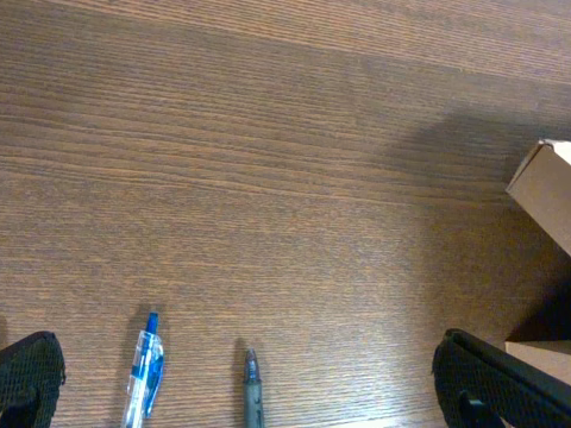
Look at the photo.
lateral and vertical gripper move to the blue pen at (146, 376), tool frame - Left 5.6 cm, down 9.3 cm
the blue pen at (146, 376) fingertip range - 13.2 cm
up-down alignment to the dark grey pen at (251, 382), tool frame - Down 10.8 cm
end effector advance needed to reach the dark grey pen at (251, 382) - 8.3 cm
